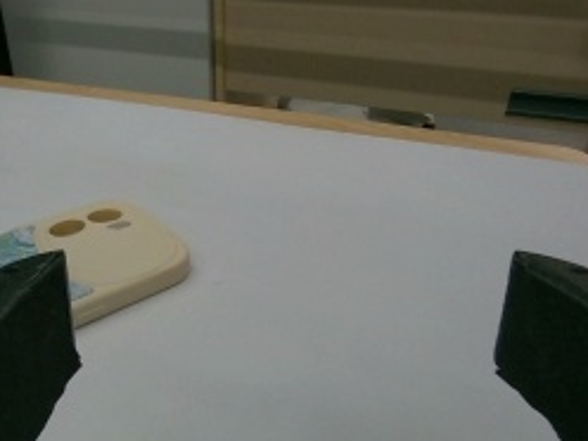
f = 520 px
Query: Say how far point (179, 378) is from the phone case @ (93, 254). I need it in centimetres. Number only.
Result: 8.0
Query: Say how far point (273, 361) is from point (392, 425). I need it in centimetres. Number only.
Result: 5.0
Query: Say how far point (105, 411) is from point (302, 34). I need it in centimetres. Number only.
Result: 140.2
